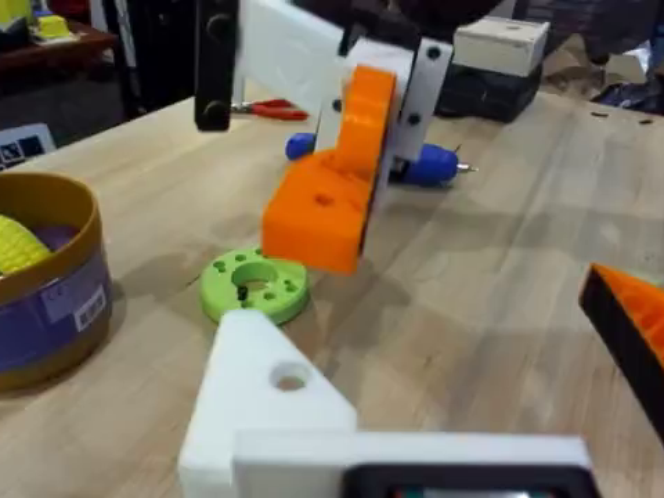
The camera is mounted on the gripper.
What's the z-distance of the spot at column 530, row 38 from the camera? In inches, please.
29.6 inches.
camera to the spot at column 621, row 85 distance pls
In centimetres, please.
146.4 centimetres.
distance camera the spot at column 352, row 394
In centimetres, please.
34.7 centimetres.
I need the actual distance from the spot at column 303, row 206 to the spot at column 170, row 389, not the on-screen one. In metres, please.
0.213 metres.
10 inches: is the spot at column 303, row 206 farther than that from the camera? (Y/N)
N.
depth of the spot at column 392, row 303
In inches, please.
16.7 inches.
